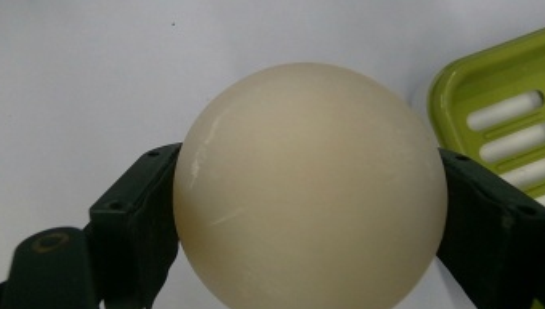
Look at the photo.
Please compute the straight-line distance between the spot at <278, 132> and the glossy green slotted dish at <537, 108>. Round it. Roughly 17 centimetres
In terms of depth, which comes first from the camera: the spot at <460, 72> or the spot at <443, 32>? The spot at <460, 72>
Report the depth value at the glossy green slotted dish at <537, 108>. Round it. Roughly 18 centimetres
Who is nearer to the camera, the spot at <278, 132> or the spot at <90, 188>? The spot at <278, 132>
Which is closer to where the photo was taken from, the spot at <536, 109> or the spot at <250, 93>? The spot at <250, 93>
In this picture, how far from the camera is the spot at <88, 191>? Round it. Roughly 19 centimetres
